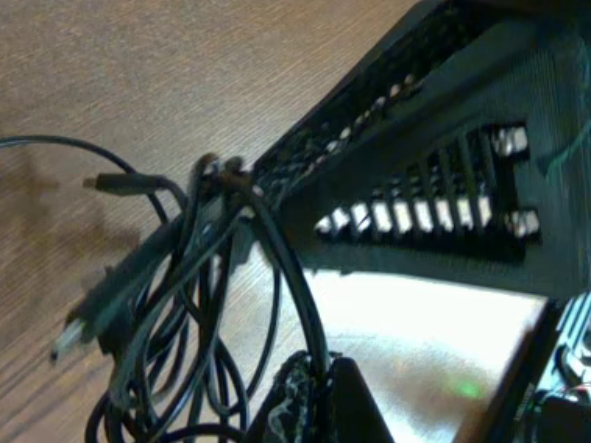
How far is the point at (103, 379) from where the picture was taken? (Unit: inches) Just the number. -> 10.2
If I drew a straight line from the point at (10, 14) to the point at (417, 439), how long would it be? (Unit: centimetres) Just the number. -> 39.7
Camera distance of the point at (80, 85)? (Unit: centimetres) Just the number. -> 25.2
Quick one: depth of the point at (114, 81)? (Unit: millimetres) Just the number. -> 262
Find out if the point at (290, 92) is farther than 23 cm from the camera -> yes
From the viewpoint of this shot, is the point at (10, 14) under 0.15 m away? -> no
